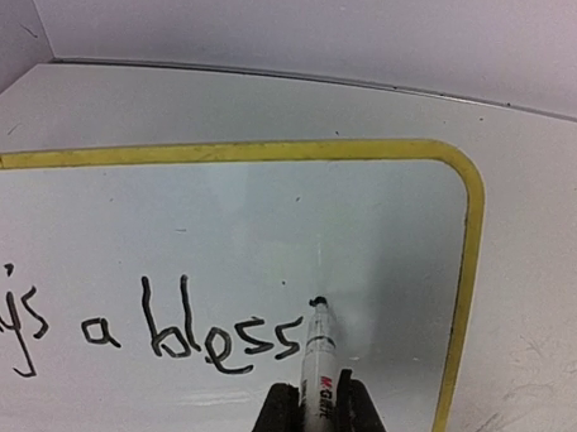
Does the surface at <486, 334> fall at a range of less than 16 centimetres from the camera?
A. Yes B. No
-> B
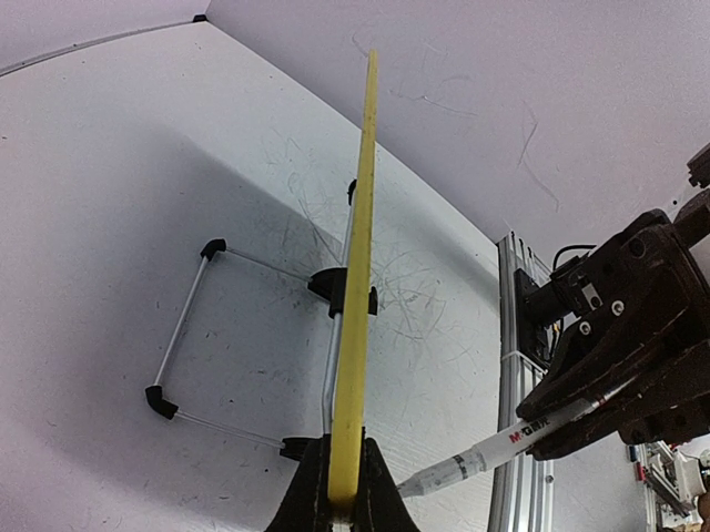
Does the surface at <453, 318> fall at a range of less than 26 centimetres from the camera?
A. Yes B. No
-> B
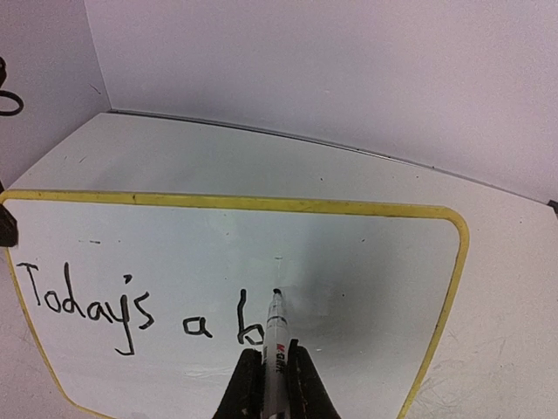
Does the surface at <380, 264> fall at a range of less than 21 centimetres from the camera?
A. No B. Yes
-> B
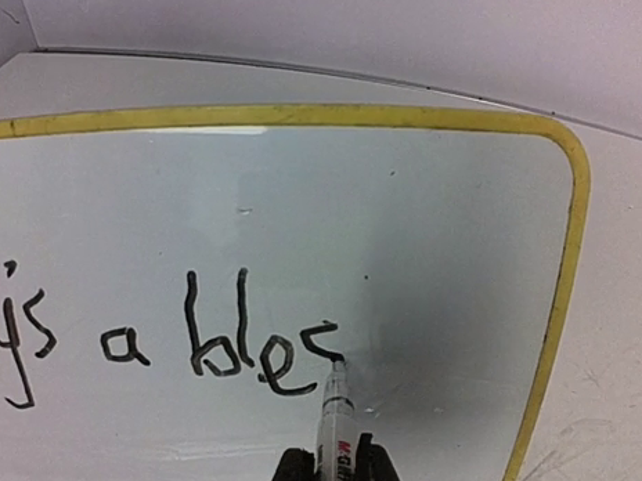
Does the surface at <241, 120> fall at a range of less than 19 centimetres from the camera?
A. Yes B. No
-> A
